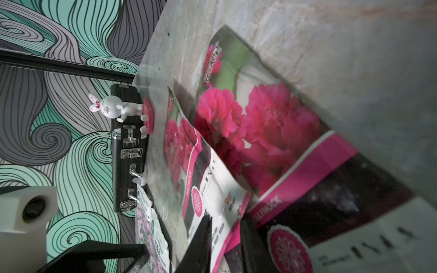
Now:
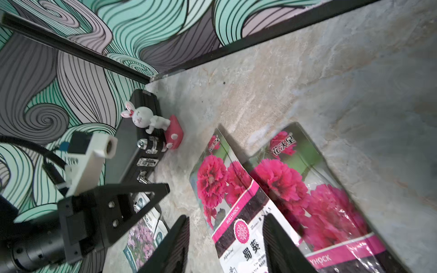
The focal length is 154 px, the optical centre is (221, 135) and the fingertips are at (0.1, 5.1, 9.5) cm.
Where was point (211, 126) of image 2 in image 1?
[166, 90]
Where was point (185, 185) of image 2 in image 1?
[162, 165]
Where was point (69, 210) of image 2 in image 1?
out of view
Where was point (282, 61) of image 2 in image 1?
out of view
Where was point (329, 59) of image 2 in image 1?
out of view
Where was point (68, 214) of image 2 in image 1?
out of view
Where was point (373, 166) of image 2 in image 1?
[318, 15]
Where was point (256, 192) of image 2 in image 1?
[202, 145]
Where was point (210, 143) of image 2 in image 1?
[168, 107]
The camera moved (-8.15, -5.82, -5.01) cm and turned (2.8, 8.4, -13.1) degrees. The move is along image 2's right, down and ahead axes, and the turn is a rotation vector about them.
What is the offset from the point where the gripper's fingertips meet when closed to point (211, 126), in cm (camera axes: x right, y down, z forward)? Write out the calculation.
In image 1: (166, 90)
Lens distortion: small
With the camera's turn undone = (166, 90) rotated by (-2.8, -8.4, 13.1) degrees = (152, 81)
Shift in x = 152 - 211 = -59 px
Pixels from centre = 152 - 221 = -69 px
Depth = (focal length × move right - pixels from centre × move ahead) / shift = (154 × (-8.15) - (-69) × (-5.01)) / (-59) = (-1255.1 - 345.69) / (-59) = -1600.79 / (-59) = 27.1 cm
Right of the camera ≈ -1.8 cm
Down from the camera ≈ -1.4 cm
From the fingertips = (right, down, depth) - fingertips = (-1.8, -1.4, 27.1) - (0.1, 5.1, 9.5) = (-1.9, -6.5, 17.6) cm
Between the fingers? no
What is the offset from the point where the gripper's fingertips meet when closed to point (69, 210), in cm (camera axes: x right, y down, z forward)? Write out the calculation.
In image 1: out of view, so can't triangulate
Depth by eye ≈ 16.2 cm
Right of the camera ≈ -16.1 cm
Down from the camera ≈ 7.5 cm
From the fingertips = (right, down, depth) - fingertips = (-16.1, 7.5, 16.2) - (0.1, 5.1, 9.5) = (-16.2, 2.4, 6.7) cm
Between the fingers? no
